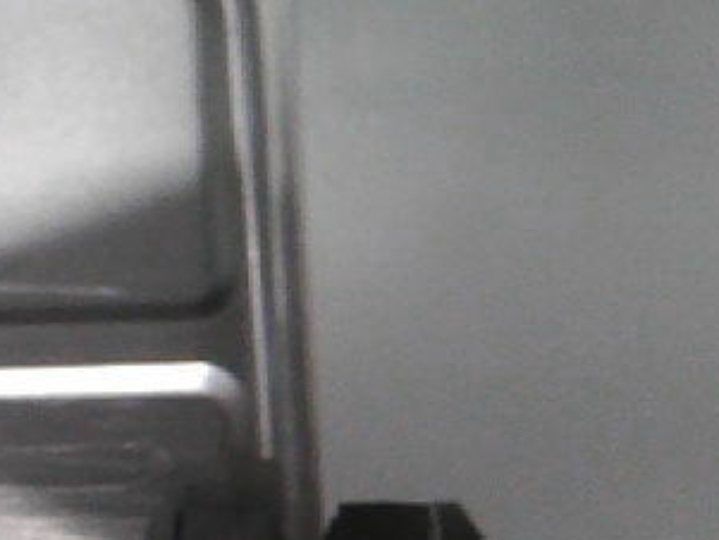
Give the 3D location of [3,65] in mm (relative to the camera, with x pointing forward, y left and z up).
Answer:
(132, 40, 23)

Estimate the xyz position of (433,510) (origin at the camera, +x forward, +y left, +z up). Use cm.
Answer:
(11.2, -0.7, -2.3)

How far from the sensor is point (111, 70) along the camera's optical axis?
13.0 centimetres

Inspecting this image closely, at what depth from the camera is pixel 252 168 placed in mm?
128

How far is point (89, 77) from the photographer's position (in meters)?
0.131

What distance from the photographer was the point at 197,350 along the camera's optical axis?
0.434 ft

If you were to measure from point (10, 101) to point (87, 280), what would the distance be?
0.87 inches

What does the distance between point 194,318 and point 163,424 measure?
0.041 feet

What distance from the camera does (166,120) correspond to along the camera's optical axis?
130mm

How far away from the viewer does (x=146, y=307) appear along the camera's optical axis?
134 mm

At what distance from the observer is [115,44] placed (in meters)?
0.130

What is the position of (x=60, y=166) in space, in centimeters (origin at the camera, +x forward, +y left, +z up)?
(13.2, 3.4, 1.2)

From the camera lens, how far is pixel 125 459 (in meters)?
0.136

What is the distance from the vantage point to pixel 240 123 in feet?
0.421
